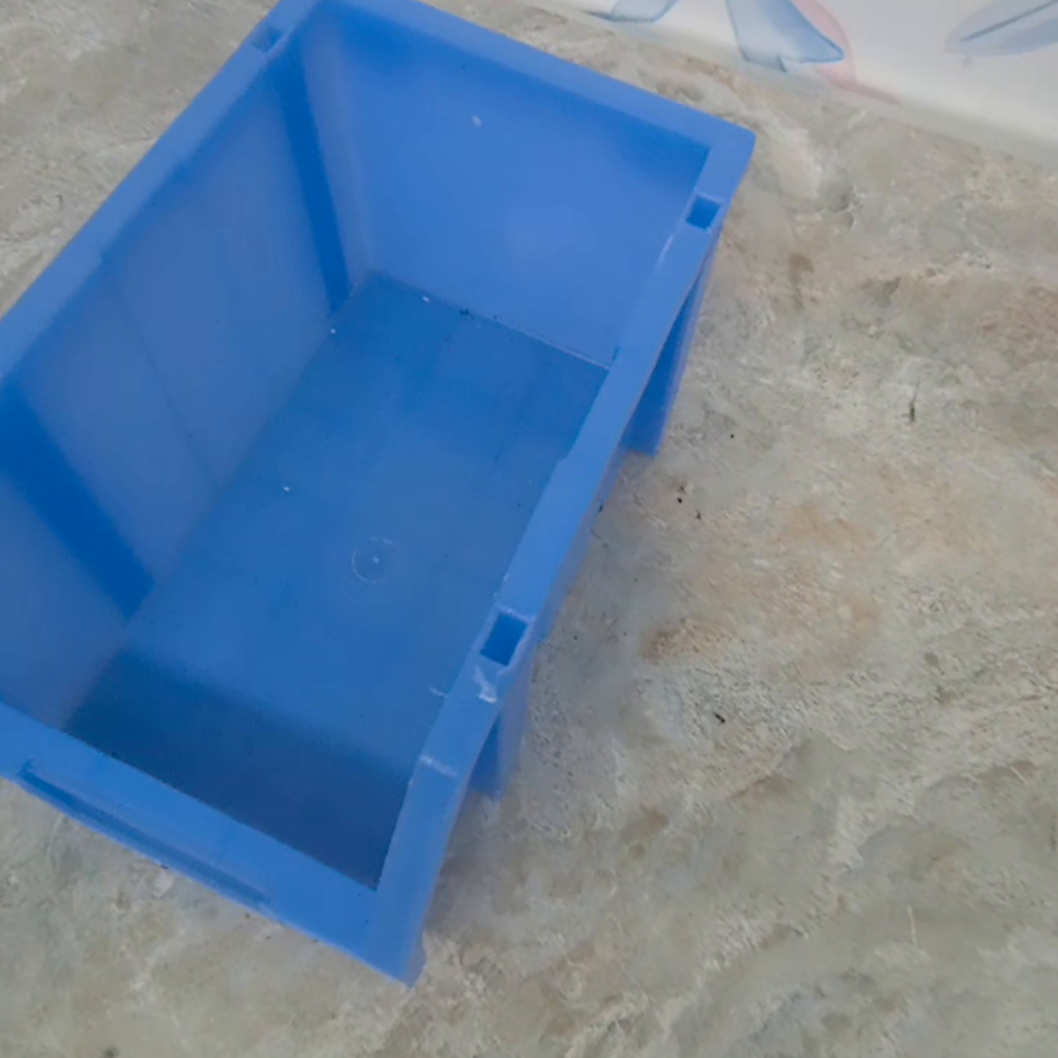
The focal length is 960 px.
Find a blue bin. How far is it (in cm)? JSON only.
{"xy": [232, 514], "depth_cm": 34.4}
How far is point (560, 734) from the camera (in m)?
0.326
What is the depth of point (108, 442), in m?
0.281
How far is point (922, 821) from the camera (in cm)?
32.5
